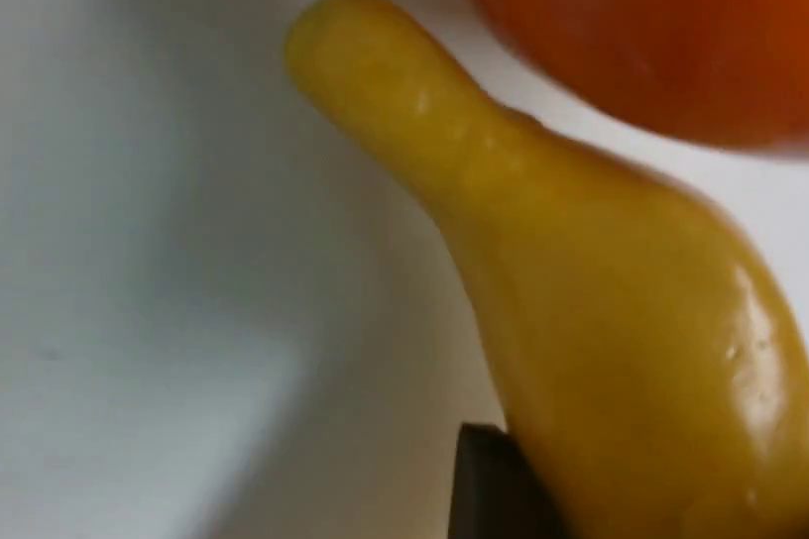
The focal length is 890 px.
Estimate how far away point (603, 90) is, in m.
0.085
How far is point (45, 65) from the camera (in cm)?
10.7
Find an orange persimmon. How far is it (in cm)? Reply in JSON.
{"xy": [687, 11], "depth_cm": 7.6}
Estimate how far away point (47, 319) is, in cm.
12.0
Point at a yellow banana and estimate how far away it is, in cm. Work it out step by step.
Pixel: (600, 298)
Endpoints: (486, 357), (724, 214)
Size in the image = √((724 - 486)² + (357 - 214)²) = 278 px
Physical size ≈ 2.7 cm
Depth = focal length · physical size / size in the image = 890 · 2.7 / 278 = 8.6 cm
